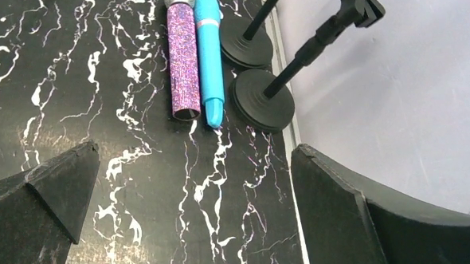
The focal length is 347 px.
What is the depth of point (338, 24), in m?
0.390
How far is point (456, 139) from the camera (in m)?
0.347
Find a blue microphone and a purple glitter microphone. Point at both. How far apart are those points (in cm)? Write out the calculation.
Blue microphone: pixel (210, 54), depth ≈ 50.8 cm
Purple glitter microphone: pixel (182, 58), depth ≈ 48.3 cm
Gap in the image plane ≈ 3.9 cm
Depth gap = 50.8 - 48.3 = 2.5 cm
Straight-line distance = √(gap in the image plane² + depth gap²) = √(3.9² + 2.5²) = 4.6 cm
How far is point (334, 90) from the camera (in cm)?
53.4
